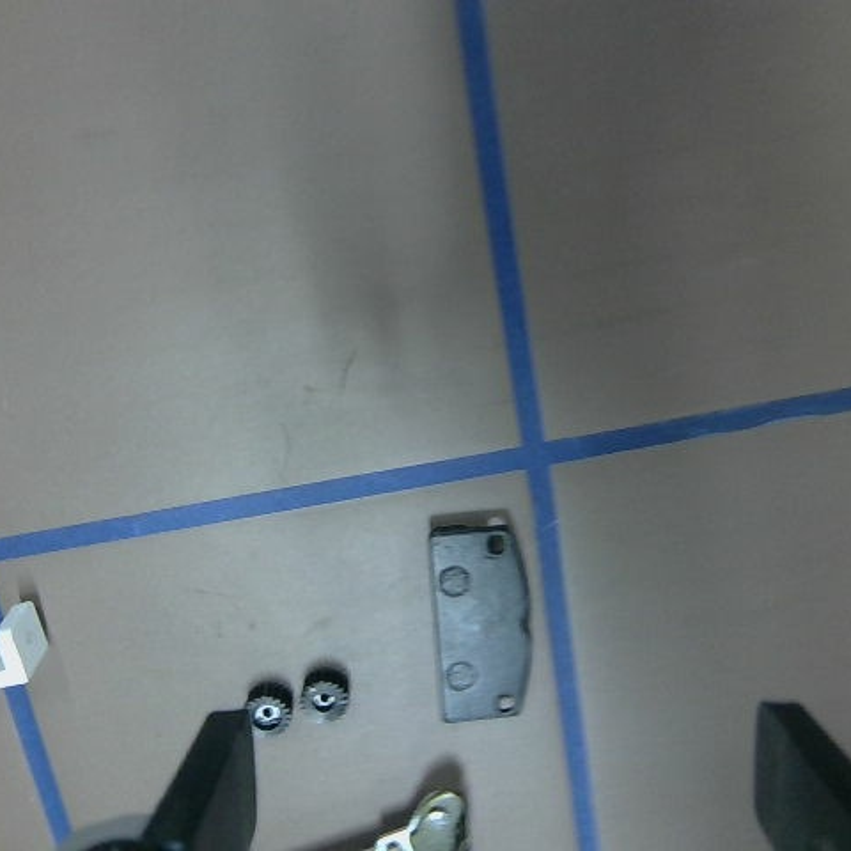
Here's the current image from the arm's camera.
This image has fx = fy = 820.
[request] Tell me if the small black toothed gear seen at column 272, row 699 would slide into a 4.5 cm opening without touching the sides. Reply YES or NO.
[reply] YES
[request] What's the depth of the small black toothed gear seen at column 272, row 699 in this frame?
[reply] Estimated at 36.2 cm.
